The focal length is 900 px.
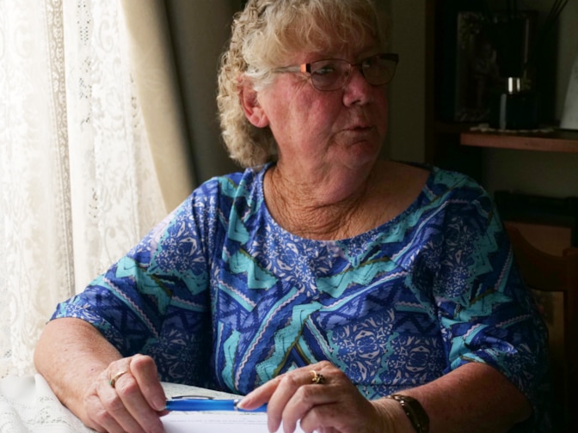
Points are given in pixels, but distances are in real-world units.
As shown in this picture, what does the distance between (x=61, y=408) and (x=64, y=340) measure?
18 centimetres

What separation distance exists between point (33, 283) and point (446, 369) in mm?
866

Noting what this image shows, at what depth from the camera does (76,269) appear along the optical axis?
1999 millimetres

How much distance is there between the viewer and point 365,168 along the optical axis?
1617 mm

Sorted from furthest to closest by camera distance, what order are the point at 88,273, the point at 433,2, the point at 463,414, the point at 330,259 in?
the point at 433,2 → the point at 88,273 → the point at 330,259 → the point at 463,414

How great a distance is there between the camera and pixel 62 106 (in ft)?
6.07

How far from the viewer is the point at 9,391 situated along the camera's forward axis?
4.37 feet

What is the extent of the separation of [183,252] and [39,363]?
340 millimetres

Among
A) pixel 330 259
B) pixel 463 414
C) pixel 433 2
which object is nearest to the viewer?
pixel 463 414

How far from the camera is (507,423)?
1439mm

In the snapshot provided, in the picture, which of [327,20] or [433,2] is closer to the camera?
[327,20]

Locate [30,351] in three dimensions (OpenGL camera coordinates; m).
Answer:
(-0.53, -0.28, -1.86)

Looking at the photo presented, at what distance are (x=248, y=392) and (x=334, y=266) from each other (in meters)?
0.27

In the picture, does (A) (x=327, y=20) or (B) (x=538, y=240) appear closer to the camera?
(A) (x=327, y=20)

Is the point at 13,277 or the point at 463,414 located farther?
the point at 13,277

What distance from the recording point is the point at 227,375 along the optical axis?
1.61 metres

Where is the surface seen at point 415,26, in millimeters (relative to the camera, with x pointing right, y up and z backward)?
(398, 602, -2826)

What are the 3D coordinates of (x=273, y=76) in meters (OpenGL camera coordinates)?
(-0.03, 0.26, -1.65)

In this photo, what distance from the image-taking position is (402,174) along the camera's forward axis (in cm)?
167

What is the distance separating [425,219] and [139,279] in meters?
0.52

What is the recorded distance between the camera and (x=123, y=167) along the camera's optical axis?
2031 millimetres

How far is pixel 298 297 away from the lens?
158 cm

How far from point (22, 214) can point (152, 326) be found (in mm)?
413
